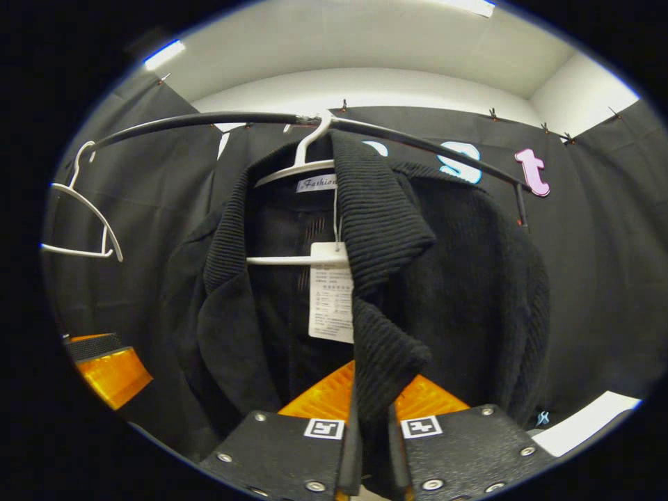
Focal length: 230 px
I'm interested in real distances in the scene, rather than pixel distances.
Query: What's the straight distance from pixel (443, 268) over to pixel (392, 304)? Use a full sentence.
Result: In the real scene, pixel (443, 268) and pixel (392, 304) are separated by 47 mm, point to point.
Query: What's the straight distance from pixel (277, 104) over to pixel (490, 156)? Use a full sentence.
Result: In the real scene, pixel (277, 104) and pixel (490, 156) are separated by 1412 mm, point to point.
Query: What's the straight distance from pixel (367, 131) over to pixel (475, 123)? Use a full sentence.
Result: In the real scene, pixel (367, 131) and pixel (475, 123) are separated by 1020 mm, point to point.
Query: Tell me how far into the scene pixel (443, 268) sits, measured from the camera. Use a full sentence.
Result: From the look of it, pixel (443, 268) is 146 mm from the camera.
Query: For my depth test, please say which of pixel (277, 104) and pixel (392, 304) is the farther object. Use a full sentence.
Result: Ranking pixel (277, 104) and pixel (392, 304) by depth, the farther comes out as pixel (277, 104).
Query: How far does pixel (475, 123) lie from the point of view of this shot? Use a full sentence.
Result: The z-distance from the camera to pixel (475, 123) is 794 mm.
